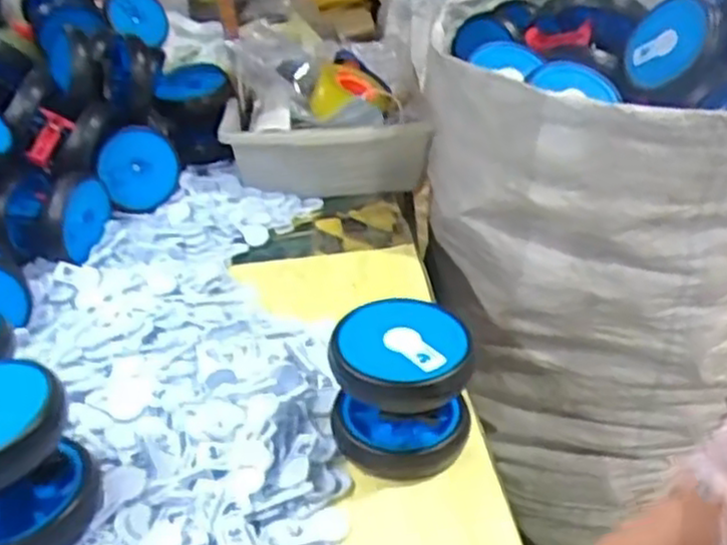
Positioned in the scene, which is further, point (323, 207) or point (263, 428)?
point (323, 207)

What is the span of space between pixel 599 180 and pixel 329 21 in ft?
6.25

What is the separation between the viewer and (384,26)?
2644 mm

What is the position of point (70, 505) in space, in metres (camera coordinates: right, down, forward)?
(-0.248, 0.197, 0.655)

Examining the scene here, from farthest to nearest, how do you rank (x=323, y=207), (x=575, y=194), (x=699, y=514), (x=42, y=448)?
(x=323, y=207)
(x=575, y=194)
(x=42, y=448)
(x=699, y=514)

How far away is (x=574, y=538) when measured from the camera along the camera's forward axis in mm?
1308

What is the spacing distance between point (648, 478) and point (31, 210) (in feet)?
3.33

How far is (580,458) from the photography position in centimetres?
124.1

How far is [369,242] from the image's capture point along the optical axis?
1111 millimetres

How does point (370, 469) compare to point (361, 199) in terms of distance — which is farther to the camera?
point (361, 199)

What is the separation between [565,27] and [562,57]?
5.86 inches

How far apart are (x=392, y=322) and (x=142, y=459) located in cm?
26.6

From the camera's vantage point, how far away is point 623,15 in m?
1.09

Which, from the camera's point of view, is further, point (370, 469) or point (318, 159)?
point (318, 159)

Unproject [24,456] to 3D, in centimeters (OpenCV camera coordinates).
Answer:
(-25.6, 13.9, 58.5)

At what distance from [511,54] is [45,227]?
2.271 ft

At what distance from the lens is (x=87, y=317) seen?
98.6cm

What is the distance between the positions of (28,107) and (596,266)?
2.702ft

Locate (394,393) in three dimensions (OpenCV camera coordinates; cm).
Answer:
(2.7, 10.5, 67.6)

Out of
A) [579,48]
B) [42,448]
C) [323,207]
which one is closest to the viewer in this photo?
[42,448]

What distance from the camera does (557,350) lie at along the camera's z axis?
1.10m

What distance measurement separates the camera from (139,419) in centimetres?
78.2

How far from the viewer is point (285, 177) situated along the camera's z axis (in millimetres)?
1311
